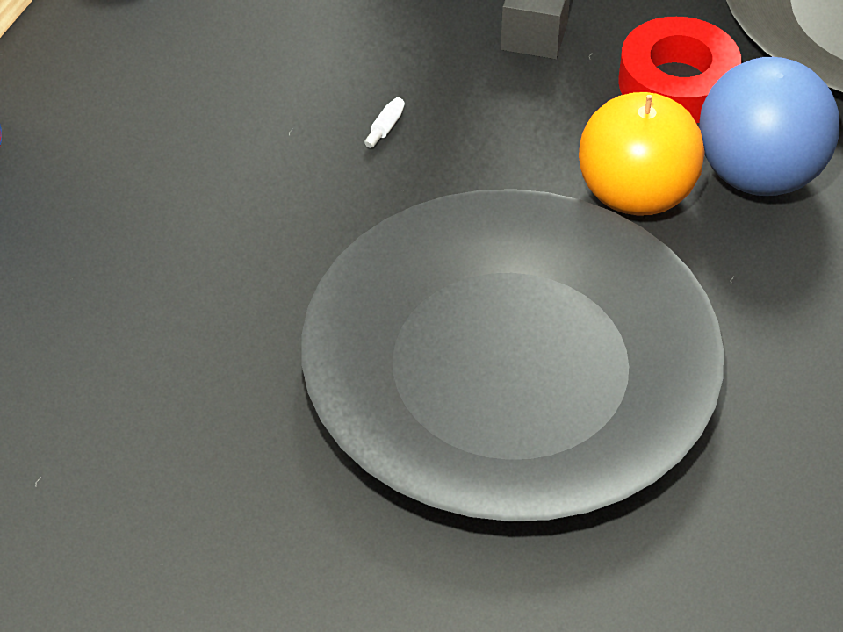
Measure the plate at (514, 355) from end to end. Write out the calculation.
Real span ≈ 18.7 cm
Opposite edges: (301, 355), (723, 355)
Span in pixels = 723 − 301 = 422 px
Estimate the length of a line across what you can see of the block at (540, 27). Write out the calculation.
Real span ≈ 3.3 cm
Opposite edges: (501, 26), (564, 29)
Span in pixels = √((564 − 501)² + (29 − 26)²) = 63 px
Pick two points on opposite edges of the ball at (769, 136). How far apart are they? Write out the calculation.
Real span ≈ 6.5 cm
Opposite edges: (769, 57), (769, 195)
Span in pixels = 195 − 57 = 138 px
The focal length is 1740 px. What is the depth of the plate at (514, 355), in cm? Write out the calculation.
Distance = focal length × real span ÷ span in pixels = 1740 × 18.7 ÷ 422 = 77.1 cm
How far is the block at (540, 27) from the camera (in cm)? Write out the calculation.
Distance = focal length × real span ÷ span in pixels = 1740 × 3.3 ÷ 63 = 91.1 cm
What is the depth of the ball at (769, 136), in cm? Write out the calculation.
Distance = focal length × real span ÷ span in pixels = 1740 × 6.5 ÷ 138 = 82.0 cm
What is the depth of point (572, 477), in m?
0.738
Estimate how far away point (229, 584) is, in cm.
71.8
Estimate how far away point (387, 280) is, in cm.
80.8
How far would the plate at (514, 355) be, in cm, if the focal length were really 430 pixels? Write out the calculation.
Distance = focal length × real span ÷ span in pixels = 430 × 18.7 ÷ 422 = 19.1 cm
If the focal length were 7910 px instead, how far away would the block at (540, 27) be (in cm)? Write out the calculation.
Distance = focal length × real span ÷ span in pixels = 7910 × 3.3 ÷ 63 = 414.3 cm
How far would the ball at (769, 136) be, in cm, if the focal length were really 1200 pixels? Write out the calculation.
Distance = focal length × real span ÷ span in pixels = 1200 × 6.5 ÷ 138 = 56.5 cm
